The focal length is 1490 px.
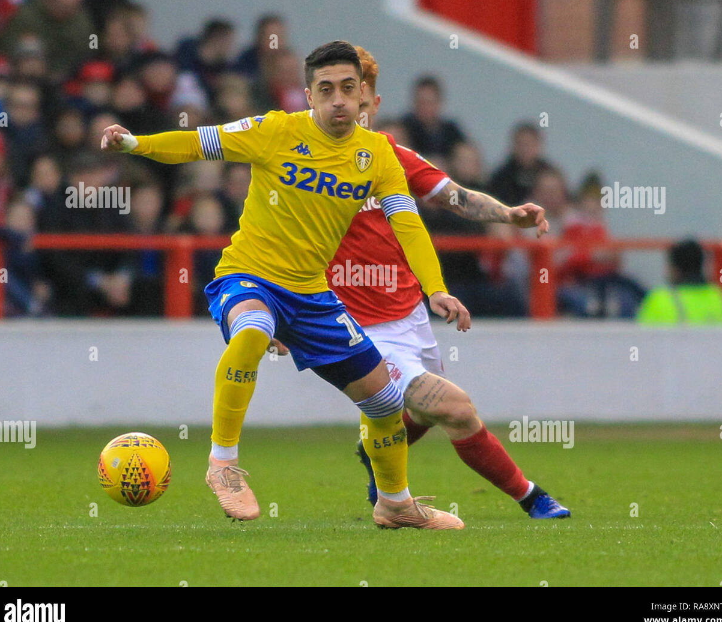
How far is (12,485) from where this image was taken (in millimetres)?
8564

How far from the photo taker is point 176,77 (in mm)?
14081

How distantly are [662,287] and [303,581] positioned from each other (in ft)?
30.0

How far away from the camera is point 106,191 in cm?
1279

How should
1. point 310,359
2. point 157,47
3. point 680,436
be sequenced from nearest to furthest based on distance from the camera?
point 310,359, point 680,436, point 157,47

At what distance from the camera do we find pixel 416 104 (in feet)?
47.0

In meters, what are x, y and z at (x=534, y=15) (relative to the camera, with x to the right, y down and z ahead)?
(2.03, -3.45, 17.37)

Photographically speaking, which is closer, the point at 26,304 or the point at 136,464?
the point at 136,464

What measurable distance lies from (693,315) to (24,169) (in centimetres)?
604

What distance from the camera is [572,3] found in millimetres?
16823

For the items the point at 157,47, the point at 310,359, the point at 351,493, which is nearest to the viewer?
the point at 310,359

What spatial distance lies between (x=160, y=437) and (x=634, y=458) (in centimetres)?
379

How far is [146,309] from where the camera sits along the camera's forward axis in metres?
12.7

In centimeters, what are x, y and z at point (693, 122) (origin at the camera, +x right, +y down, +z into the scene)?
(381, -216, 1703)

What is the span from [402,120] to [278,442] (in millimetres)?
3926

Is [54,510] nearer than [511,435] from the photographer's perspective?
Yes

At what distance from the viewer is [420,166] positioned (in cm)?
729

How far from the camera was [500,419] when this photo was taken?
1295 centimetres

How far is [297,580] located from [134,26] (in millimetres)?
10278

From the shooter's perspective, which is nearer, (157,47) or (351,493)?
(351,493)

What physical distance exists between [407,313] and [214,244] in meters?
5.44

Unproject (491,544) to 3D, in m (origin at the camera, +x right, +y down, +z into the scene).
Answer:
(0.54, 0.97, 6.14)

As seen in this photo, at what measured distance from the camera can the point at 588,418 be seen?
1306cm
